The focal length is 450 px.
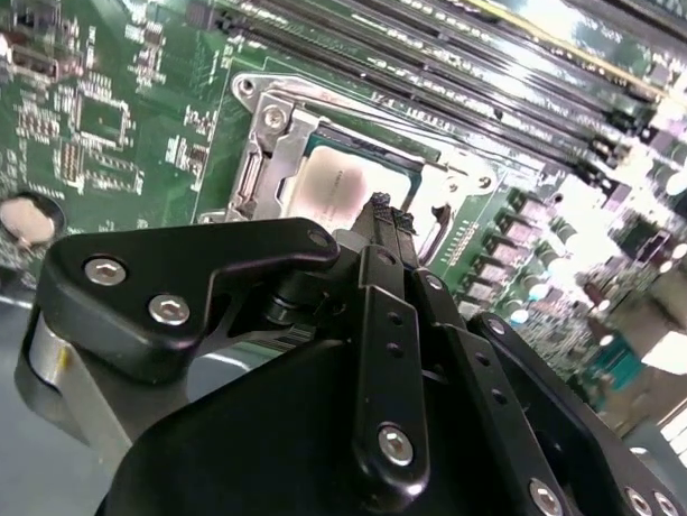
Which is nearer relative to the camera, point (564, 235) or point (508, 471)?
point (508, 471)

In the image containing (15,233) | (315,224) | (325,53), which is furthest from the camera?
(15,233)

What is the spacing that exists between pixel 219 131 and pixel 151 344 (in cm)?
11.2

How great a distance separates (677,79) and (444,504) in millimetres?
163

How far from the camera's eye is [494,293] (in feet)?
0.65

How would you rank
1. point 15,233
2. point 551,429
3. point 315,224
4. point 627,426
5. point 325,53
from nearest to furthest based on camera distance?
point 551,429, point 315,224, point 325,53, point 15,233, point 627,426

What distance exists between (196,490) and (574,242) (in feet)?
0.55

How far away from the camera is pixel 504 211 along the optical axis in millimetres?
178

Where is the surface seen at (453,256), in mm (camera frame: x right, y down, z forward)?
(47, -1, 188)

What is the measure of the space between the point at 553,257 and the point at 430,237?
5.3cm

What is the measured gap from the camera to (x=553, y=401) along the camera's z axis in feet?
0.32

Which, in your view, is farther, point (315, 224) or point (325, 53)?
point (325, 53)

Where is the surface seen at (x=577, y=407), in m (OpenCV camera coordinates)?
(0.052, 0.034, 0.098)

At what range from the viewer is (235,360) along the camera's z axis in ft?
0.69

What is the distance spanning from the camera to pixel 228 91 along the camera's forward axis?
0.15m

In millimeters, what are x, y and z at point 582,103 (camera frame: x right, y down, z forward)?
(83, -54, 153)

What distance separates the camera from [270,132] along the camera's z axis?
0.15m

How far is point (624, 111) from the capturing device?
153 mm

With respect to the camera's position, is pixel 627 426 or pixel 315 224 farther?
pixel 627 426

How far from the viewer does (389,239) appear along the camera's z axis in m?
0.14

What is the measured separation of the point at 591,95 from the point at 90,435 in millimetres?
172

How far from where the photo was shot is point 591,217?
17.9 cm
